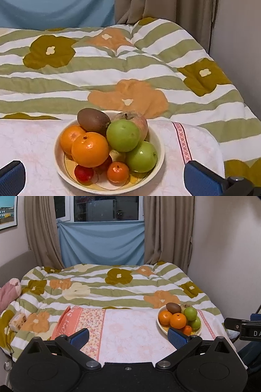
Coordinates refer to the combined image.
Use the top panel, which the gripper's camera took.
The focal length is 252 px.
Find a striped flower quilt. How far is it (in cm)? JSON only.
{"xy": [65, 72], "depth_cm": 101.0}
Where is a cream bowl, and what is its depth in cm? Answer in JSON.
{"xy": [153, 173], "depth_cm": 38.5}
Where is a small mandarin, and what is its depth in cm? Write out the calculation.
Pixel: (117, 171)
Edge pixels: (108, 168), (129, 178)
Size in pixels = √((129 - 108)² + (178 - 168)²) = 23 px
True size ≈ 3.8 cm
Distance = focal length · true size / size in pixels = 252 · 3.8 / 23 = 41.6 cm
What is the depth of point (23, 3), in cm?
151.1
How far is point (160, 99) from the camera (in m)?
0.863
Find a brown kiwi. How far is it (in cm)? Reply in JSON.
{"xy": [93, 119], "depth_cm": 43.0}
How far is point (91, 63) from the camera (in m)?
1.006
